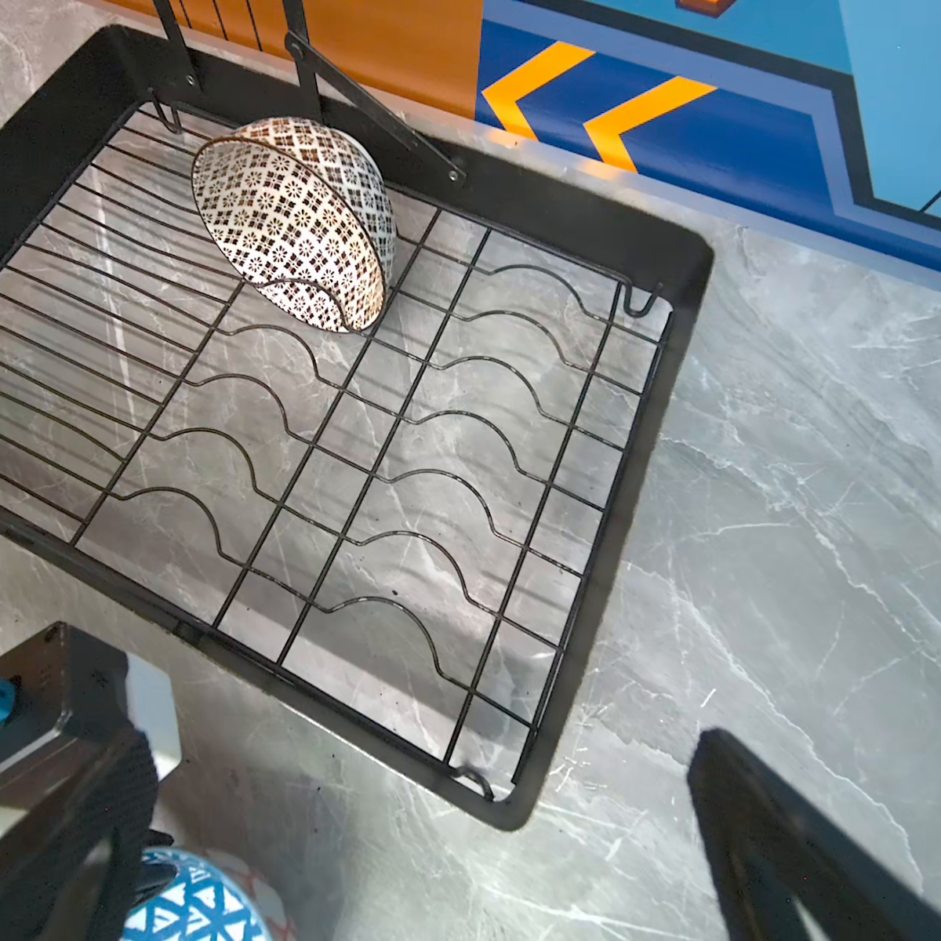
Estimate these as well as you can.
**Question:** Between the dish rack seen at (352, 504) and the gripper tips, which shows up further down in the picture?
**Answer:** In the picture, the gripper tips appear further down.

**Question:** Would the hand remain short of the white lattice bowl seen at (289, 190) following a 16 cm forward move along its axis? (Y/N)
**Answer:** Y

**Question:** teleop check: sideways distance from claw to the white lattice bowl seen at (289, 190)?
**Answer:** To line the gripper up with the white lattice bowl seen at (289, 190), it needs to move 8.0 cm to the left.

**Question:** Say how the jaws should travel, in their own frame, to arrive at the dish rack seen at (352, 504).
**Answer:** Measured from the fingertips in the end effector's frame, the dish rack seen at (352, 504) lies 4.2 cm to the left, 7.2 cm down and 19.7 cm forward.

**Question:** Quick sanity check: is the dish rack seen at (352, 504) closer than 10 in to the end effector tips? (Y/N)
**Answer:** Y

